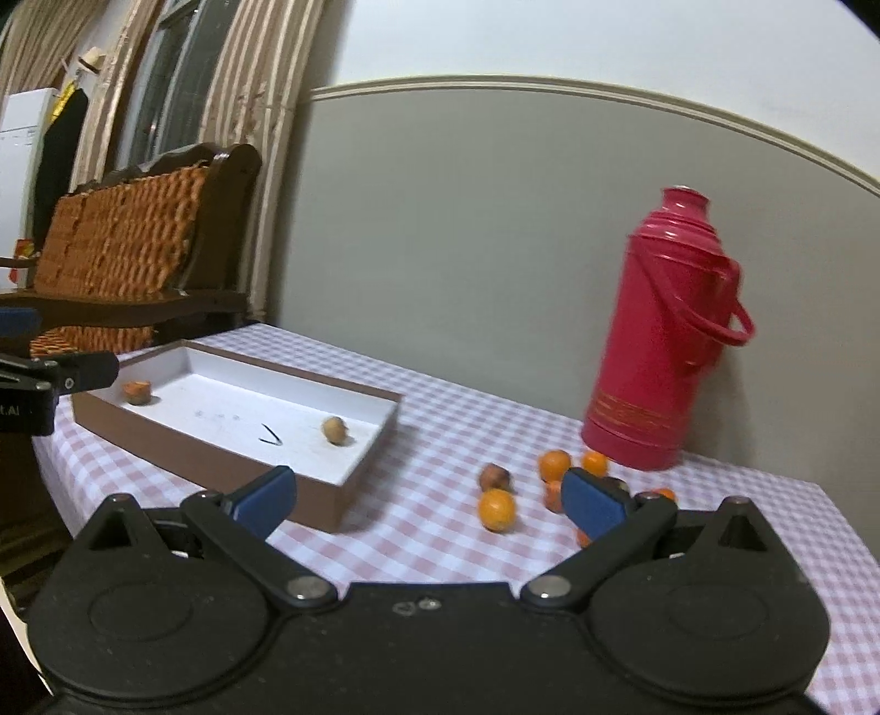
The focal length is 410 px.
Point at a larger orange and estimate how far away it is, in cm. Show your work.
Pixel: (496, 510)
Endpoints: (477, 510), (515, 510)
Size in pixels = 515 - 477 = 38 px
True size ≈ 3.1 cm
Depth = focal length × true size / size in pixels = 410 × 3.1 / 38 = 33.4 cm
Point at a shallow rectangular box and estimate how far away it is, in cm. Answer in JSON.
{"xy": [163, 433], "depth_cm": 28.6}
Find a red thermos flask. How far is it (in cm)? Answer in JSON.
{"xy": [680, 284], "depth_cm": 40.9}
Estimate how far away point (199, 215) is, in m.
0.72
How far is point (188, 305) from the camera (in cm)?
68.2
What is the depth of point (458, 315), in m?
0.71
